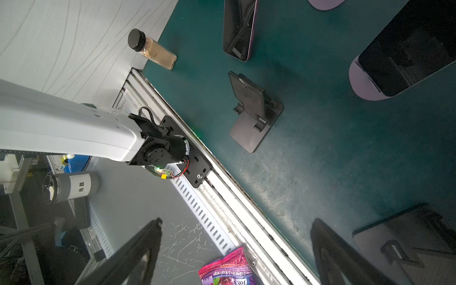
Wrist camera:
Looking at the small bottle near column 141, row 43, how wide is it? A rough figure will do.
4 centimeters.
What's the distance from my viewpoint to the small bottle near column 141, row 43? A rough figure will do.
36 centimeters.
